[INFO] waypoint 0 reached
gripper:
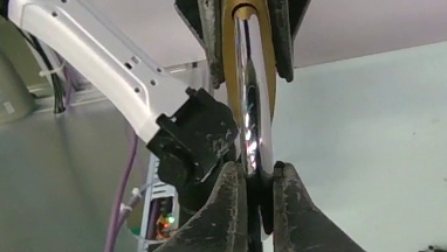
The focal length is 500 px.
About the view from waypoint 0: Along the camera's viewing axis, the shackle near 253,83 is 5.5 inches out.
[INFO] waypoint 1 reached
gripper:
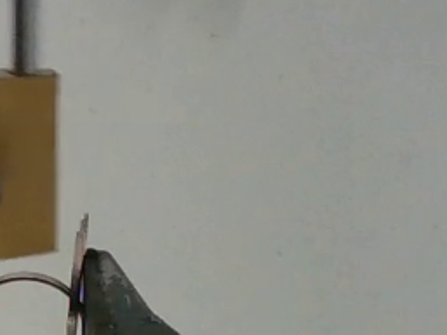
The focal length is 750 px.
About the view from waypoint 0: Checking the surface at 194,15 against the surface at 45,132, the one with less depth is the surface at 194,15.
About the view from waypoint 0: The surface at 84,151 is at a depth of 29.6 inches.
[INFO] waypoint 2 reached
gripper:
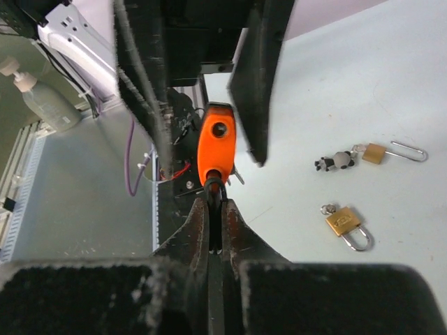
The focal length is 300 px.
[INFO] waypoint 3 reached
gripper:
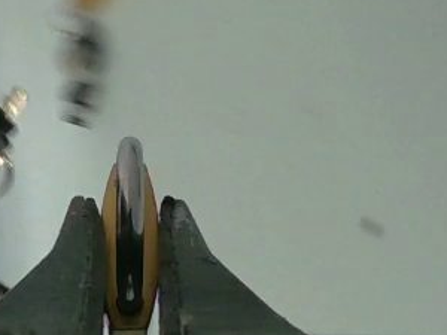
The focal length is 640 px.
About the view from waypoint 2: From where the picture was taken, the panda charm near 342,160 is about 18.8 inches away.
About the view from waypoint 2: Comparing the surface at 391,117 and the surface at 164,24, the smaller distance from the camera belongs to the surface at 164,24.
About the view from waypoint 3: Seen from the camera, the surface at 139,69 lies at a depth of 14.6 inches.
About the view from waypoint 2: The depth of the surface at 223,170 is 6.4 inches.
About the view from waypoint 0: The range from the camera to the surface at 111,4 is 31.2 inches.
